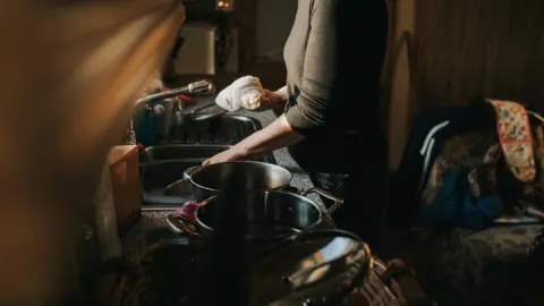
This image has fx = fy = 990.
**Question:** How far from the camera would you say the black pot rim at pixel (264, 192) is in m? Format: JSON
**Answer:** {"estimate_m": 1.91}

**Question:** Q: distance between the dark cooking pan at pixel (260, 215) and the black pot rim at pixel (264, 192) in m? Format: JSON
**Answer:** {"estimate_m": 0.05}

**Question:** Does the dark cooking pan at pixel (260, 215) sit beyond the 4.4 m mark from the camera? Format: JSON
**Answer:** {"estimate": false}

